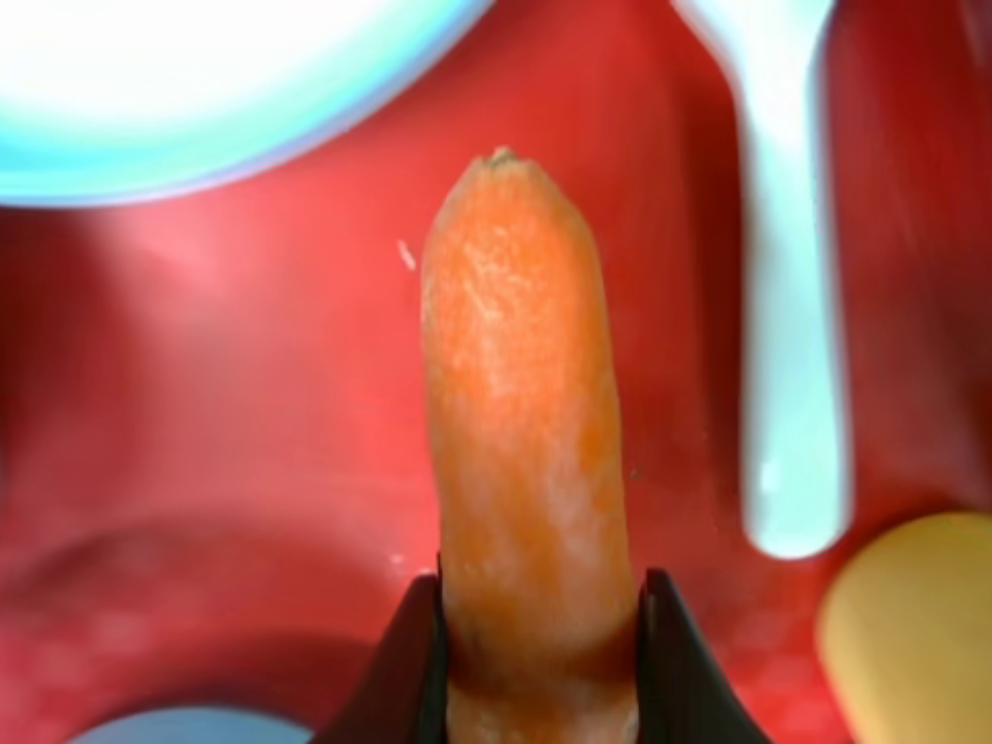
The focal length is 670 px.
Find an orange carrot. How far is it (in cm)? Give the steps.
Location: (517, 416)
Edges: (433, 454), (621, 441)
Size in pixels = √((621 − 433)² + (454 − 441)²) = 188 px
Actual size ≈ 2.1 cm
Distance from the camera = focal length × actual size ÷ size in pixels = 670 × 2.1 ÷ 188 = 7.5 cm
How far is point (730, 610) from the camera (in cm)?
16.2
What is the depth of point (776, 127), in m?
0.110
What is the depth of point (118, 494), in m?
0.138
